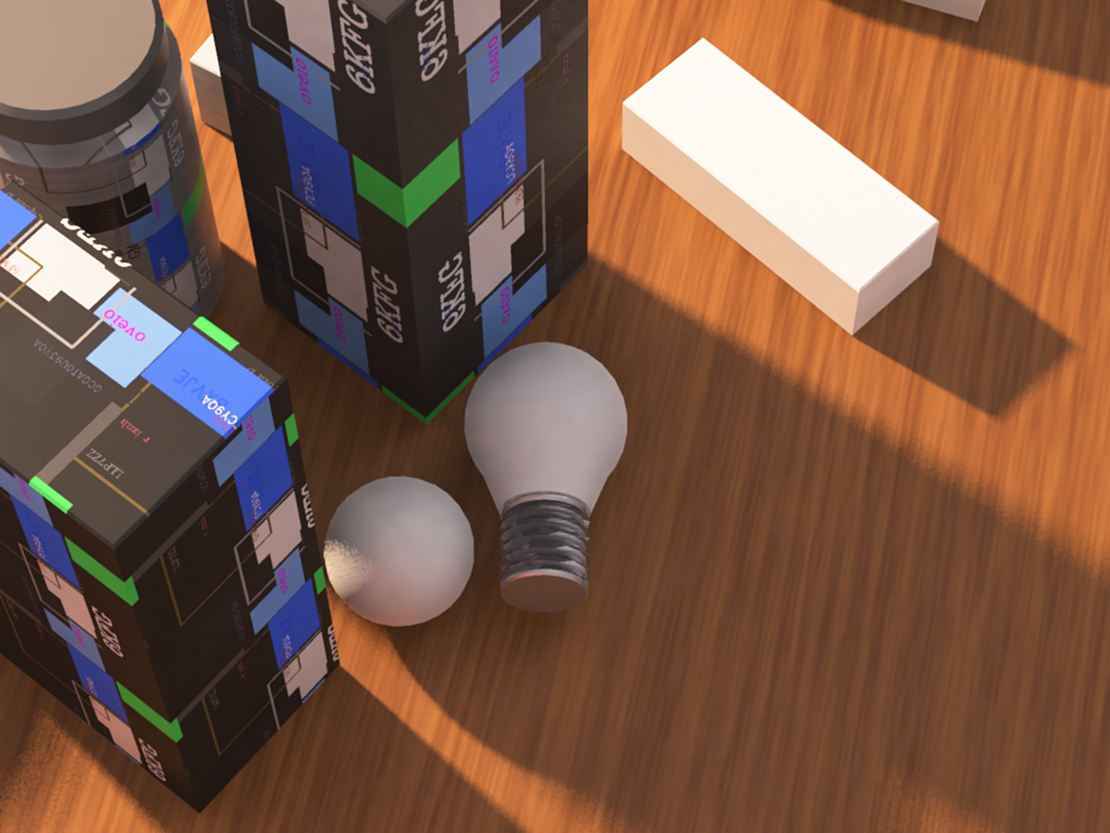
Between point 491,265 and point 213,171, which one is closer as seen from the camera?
point 491,265

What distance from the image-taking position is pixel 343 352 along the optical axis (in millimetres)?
821

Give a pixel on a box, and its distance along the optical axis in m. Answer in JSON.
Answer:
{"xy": [149, 512], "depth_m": 0.621}

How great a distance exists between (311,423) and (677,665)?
13.6 cm

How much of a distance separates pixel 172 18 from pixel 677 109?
0.582ft

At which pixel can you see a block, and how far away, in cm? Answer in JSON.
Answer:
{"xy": [779, 185], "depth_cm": 82.9}

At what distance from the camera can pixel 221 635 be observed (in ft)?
2.277

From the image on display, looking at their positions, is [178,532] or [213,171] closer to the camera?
[178,532]

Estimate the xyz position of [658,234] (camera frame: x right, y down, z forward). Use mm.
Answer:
(33, -57, 851)

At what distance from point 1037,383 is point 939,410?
32mm

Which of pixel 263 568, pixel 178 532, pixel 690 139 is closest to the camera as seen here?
pixel 178 532

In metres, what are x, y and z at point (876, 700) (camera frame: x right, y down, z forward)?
(0.092, 0.081, 0.769)

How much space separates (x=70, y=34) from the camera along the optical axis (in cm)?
73.0

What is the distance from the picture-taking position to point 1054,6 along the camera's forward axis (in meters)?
0.896

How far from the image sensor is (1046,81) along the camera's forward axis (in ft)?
2.886

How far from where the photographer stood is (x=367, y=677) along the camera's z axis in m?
0.774

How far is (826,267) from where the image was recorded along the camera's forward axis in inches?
32.07

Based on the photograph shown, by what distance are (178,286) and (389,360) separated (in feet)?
0.218

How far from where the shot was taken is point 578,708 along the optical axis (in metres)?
0.769
